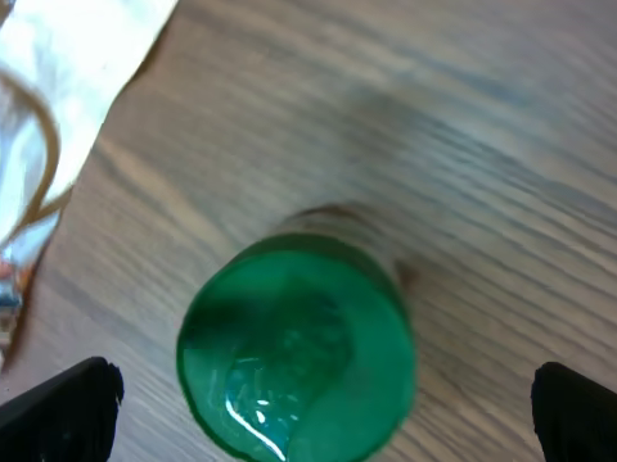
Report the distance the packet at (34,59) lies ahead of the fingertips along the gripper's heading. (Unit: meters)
0.103

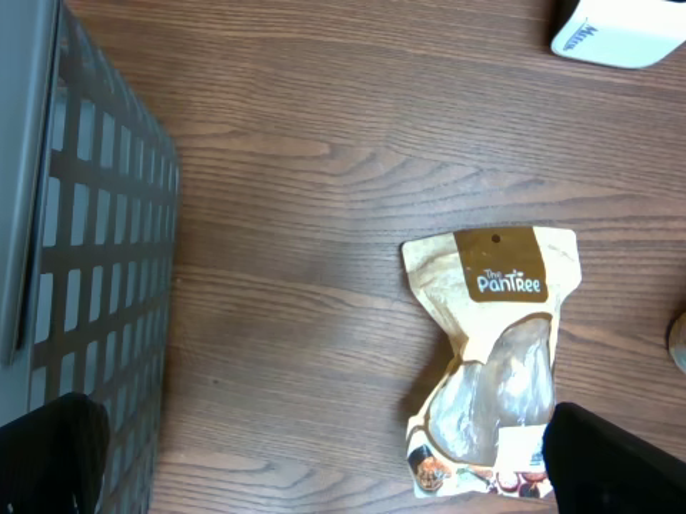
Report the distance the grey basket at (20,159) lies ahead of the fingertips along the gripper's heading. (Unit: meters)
0.073

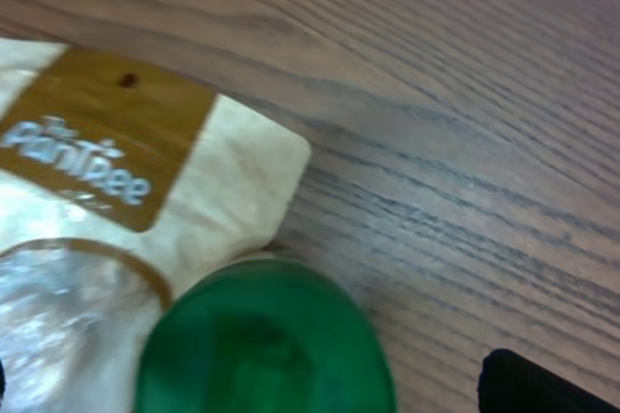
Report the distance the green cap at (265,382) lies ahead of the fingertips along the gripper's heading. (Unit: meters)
0.015

